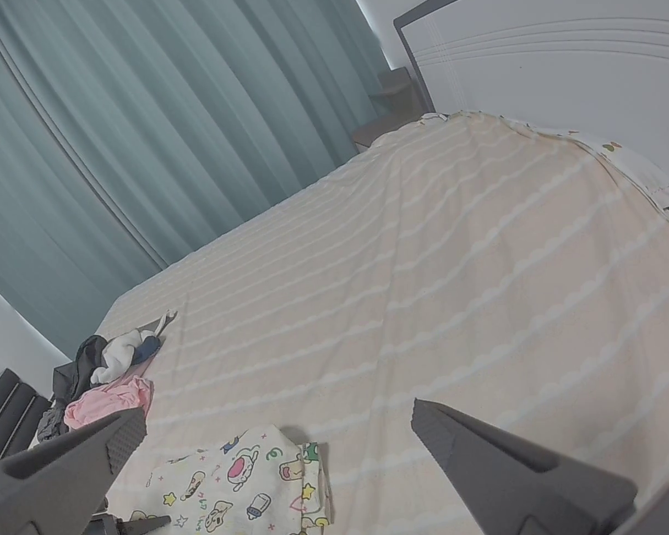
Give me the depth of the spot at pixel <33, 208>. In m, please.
Looks like 1.173 m.
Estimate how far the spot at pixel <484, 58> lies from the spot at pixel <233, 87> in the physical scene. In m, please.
Roughly 1.106 m in a straight line.
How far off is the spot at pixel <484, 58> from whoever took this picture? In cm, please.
68.5 cm from the camera.
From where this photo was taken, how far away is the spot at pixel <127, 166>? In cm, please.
About 125.9 cm from the camera.
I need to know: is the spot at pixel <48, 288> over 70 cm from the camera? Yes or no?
Yes
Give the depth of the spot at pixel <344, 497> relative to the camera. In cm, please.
Approximately 29.2 cm.
